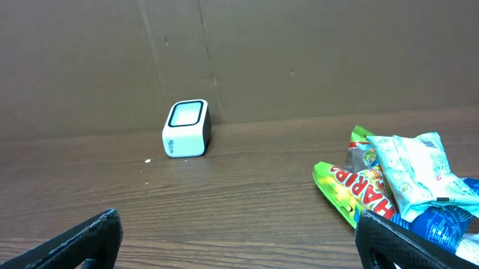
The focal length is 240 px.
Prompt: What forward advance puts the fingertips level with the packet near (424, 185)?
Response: 12.8 cm

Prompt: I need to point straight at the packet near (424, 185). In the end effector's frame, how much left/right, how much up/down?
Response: Right by 18.8 cm and down by 7.7 cm

